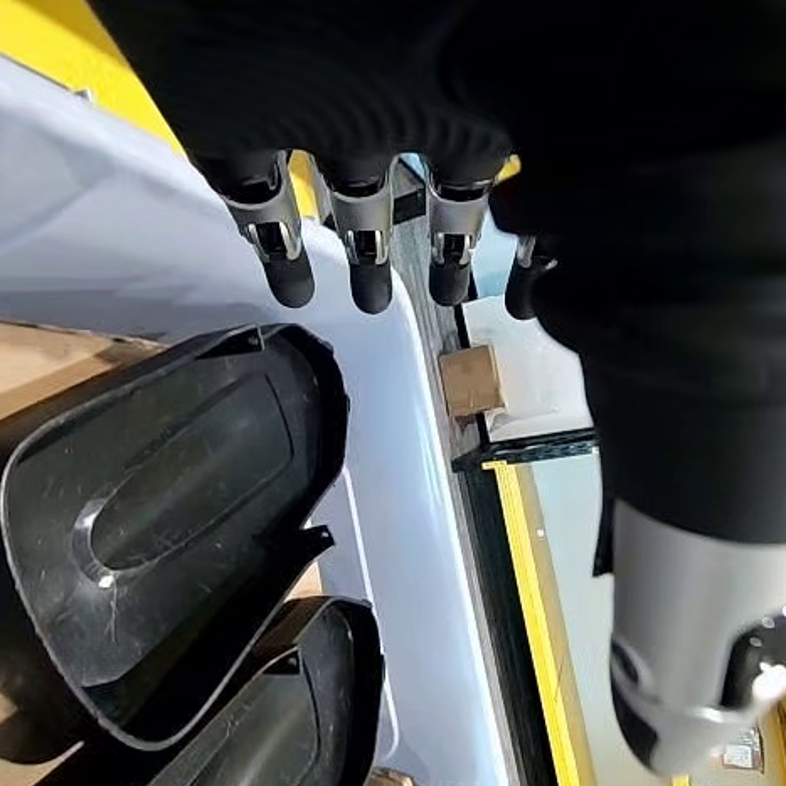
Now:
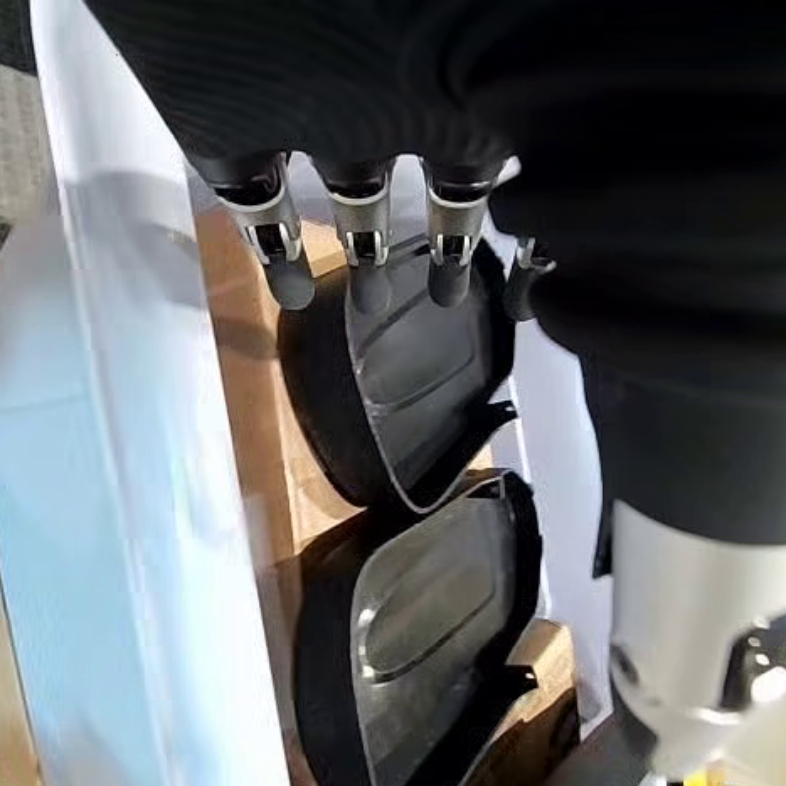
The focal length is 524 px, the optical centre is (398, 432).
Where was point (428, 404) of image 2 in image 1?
[216, 538]
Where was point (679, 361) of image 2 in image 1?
on the gripper
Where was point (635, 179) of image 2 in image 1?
on the gripper
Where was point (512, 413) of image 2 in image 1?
[328, 539]
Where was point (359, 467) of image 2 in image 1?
[47, 699]
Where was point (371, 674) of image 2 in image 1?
out of view
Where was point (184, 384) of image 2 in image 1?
out of view
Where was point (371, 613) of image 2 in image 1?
out of view
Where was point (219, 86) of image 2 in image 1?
on the gripper
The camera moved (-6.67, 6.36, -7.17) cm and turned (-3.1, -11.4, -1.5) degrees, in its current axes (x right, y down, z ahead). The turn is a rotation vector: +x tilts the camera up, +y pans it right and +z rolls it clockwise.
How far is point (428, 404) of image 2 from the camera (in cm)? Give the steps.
Match in image 1: (216, 538)
Lens distortion: small
Without the rotation = (216, 538) rotated by (3.1, 11.4, 1.5) degrees = (326, 501)
Parallax in x = 326 - 428 = -102 px
Pixels from centre = 326 - 398 = -72 px
Depth = (focal length · move right - pixels from centre · move ahead) / parallax = (524 · (-6.67) - (-72) · (-7.17)) / (-102) = (-3495.08 - 516.24) / (-102) = -4011.32 / (-102) = 39.3 cm
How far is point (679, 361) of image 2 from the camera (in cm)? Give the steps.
Match in image 1: it moves with the camera, so can't triangulate
Estimated depth ≈ 5.4 cm
